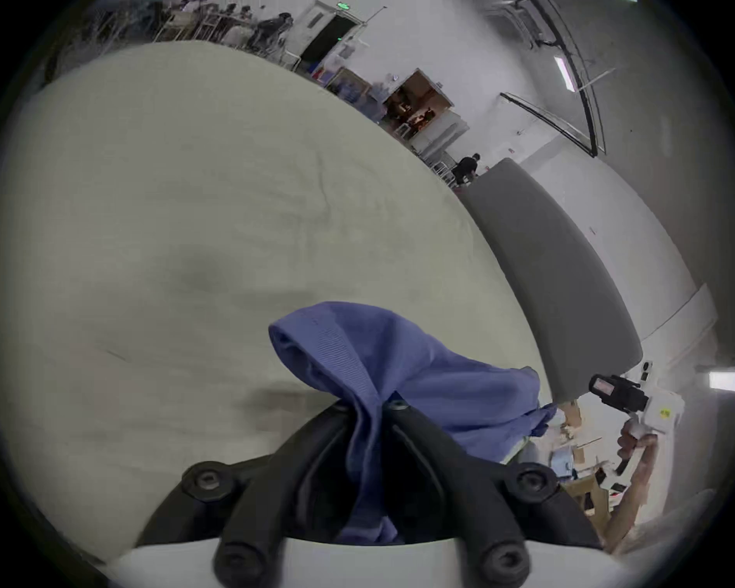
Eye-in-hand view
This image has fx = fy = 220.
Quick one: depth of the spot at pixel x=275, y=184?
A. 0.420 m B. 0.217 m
B.
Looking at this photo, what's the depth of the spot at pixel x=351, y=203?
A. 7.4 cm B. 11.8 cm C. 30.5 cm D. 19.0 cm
C.
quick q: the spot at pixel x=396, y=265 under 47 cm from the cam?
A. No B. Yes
B.
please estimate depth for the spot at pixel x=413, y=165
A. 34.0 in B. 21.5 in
A.
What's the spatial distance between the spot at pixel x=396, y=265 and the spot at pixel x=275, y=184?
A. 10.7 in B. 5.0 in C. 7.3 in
C.
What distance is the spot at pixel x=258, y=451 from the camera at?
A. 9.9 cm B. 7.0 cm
A.
